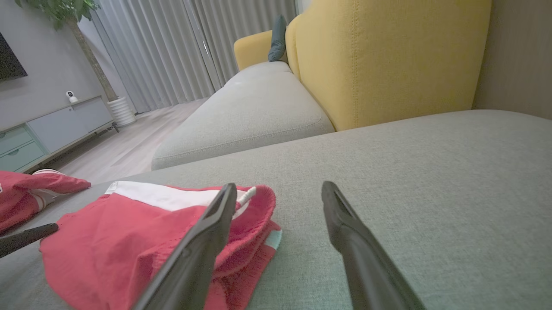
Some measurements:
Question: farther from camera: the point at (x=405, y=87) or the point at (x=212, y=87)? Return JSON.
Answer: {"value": "point at (x=212, y=87)"}

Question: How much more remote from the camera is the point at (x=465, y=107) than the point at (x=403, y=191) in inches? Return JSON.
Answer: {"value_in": 10.8}

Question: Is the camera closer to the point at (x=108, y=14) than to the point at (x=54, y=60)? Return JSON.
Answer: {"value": false}

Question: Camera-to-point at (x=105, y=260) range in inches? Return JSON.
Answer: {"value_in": 6.4}

